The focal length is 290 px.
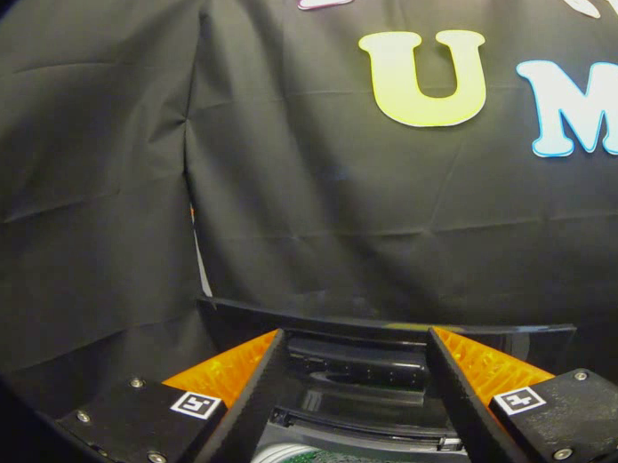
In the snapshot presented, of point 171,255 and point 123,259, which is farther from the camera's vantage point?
point 171,255

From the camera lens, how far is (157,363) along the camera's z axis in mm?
575

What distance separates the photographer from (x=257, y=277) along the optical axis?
71.2cm

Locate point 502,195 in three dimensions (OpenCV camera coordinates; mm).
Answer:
(442, -92, 559)

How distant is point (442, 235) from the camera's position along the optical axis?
0.617 metres

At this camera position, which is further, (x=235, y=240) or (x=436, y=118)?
(x=235, y=240)

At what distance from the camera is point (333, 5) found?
1.936 ft

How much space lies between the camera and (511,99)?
50.9cm

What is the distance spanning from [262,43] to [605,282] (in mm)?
1220

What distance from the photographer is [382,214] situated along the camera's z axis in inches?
25.25

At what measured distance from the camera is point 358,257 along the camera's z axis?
680mm

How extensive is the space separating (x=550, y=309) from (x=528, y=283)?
0.420 ft

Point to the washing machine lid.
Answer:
(389, 331)

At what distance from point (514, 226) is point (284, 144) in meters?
0.594

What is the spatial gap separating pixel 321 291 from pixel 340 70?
63.6 centimetres

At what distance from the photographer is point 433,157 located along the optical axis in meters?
0.600

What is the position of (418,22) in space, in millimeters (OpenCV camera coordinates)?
(261, -645, 545)
